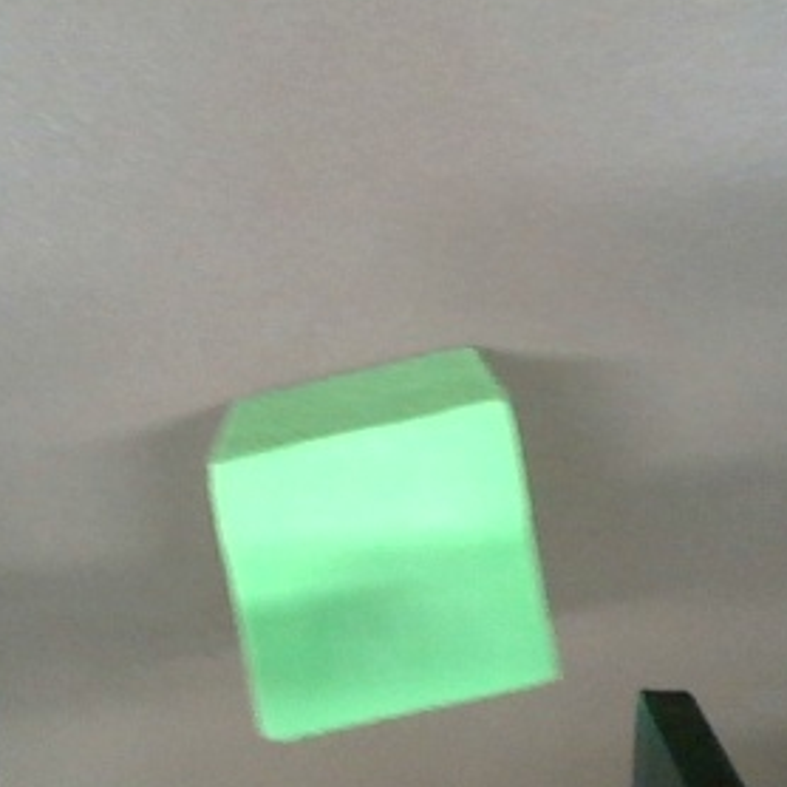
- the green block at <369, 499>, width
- My estimate is 2.3 inches.
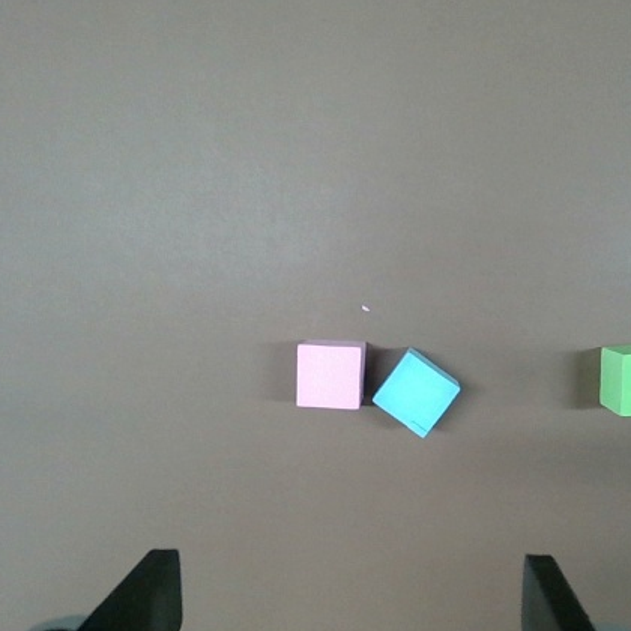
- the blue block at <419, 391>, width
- My estimate is 2.5 inches.
